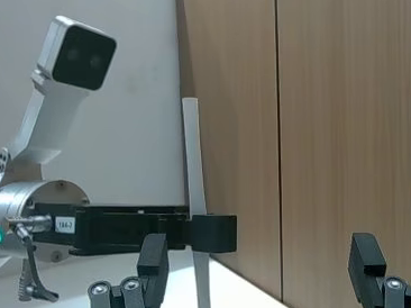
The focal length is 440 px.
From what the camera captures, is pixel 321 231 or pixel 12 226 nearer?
pixel 12 226

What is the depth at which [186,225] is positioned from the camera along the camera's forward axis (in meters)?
0.223

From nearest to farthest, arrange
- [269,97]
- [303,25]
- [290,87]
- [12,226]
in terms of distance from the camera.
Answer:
[12,226] < [303,25] < [290,87] < [269,97]

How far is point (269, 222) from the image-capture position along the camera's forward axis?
691 millimetres

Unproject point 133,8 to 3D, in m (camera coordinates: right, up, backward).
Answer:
(-0.141, 0.286, -0.873)

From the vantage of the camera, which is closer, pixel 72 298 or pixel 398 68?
pixel 398 68

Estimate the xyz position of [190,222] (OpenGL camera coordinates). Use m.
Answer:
(-0.007, -0.034, -0.222)

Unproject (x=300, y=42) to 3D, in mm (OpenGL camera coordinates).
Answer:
(126, 149, -579)

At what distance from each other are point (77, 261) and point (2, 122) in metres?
0.300

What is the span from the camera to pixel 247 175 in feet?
2.417

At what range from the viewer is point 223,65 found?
0.771 meters

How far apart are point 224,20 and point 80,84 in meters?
0.486

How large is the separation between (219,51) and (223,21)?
2.00 inches

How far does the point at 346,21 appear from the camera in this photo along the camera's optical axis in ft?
1.646

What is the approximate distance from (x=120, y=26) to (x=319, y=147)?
0.494m

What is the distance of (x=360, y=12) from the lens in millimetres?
481

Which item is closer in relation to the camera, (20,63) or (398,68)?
(398,68)

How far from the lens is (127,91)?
0.891 m

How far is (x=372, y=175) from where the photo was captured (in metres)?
0.491

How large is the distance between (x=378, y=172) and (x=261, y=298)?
0.318m

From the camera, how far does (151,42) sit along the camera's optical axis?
0.899 meters

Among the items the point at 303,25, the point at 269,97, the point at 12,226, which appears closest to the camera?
the point at 12,226

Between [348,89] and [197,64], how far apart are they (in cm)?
40.9
